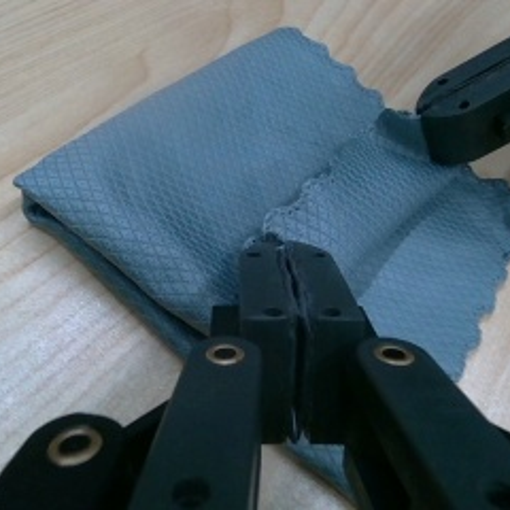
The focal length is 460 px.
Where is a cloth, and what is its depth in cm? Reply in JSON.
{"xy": [262, 151], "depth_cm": 13.5}
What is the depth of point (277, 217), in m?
0.112
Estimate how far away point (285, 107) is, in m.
0.151
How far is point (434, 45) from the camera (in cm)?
21.5
